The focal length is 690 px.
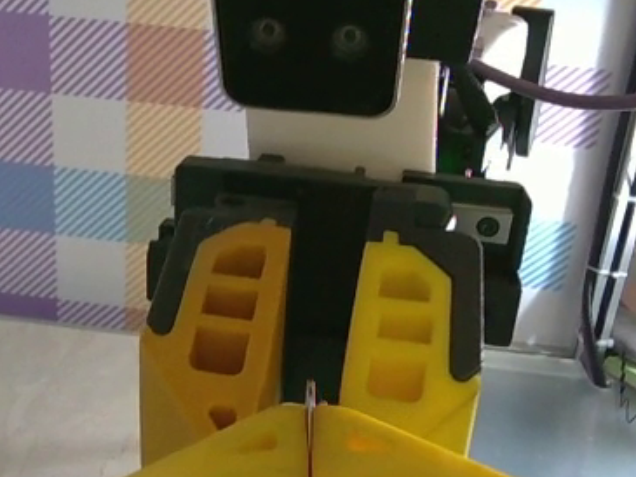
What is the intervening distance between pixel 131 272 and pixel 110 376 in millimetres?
173

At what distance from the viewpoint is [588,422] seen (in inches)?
28.24

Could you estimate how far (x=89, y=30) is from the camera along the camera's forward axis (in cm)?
73.4

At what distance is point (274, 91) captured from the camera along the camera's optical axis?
15.9cm

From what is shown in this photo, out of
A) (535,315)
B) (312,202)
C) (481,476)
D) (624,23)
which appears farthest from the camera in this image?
(535,315)

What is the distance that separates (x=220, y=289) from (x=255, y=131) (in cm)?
6.0

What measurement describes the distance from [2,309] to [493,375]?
2.011ft

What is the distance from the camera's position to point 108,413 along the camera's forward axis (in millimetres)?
655

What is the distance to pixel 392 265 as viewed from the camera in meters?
0.148

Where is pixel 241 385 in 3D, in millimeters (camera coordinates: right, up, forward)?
(-14, -26, 125)

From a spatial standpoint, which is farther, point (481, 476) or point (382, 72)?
point (382, 72)

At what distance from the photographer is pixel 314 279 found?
0.589 feet

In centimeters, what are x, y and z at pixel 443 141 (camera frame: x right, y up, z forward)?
(5.5, 4.3, 30.1)

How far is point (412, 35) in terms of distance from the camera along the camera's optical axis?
0.501ft

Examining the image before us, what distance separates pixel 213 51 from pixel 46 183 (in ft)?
0.865

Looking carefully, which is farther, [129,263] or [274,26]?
[129,263]

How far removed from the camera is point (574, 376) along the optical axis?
791mm

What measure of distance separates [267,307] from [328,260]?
41 mm

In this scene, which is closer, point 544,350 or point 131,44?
point 131,44

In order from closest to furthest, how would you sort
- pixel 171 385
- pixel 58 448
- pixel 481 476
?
pixel 481 476
pixel 171 385
pixel 58 448

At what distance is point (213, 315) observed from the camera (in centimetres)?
13.6

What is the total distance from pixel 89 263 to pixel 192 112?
0.238m

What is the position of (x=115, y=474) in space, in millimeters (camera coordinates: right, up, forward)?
(-170, -198, 585)
